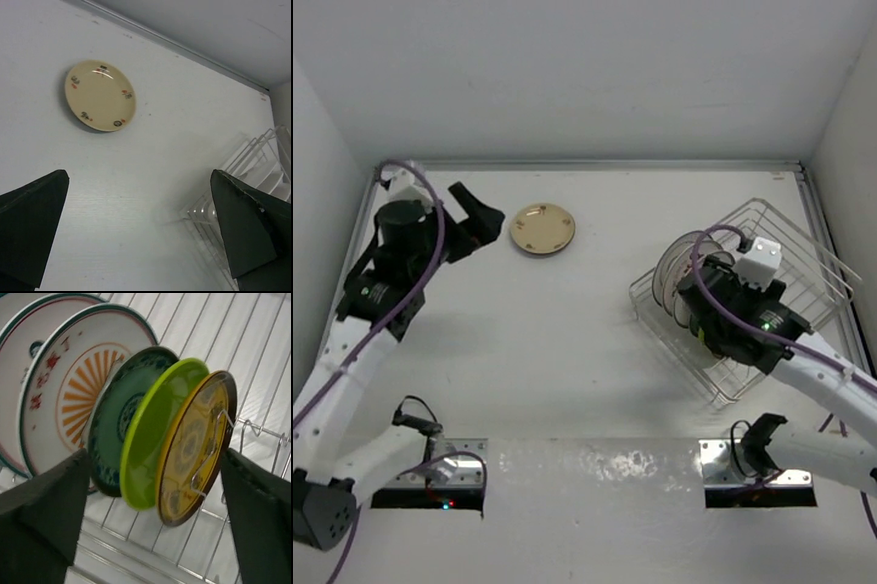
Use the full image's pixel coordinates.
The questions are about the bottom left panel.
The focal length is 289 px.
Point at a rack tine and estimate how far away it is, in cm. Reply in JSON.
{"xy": [216, 429], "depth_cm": 27.8}
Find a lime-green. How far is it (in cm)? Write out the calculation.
Location: (158, 431)
Edge pixels: (127, 503), (185, 359)
Size in pixels = sqrt((185 - 127)^2 + (503 - 359)^2) = 155 px
Real size: about 12.4 cm
Depth = focal length * real size / size in pixels = 289 * 12.4 / 155 = 23.1 cm
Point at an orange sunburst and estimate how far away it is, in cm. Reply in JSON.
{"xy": [70, 382], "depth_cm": 23.4}
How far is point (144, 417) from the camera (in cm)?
20.9
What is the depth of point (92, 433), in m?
0.222
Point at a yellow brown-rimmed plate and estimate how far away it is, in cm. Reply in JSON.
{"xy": [195, 445], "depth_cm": 25.8}
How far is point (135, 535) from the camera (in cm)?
32.1
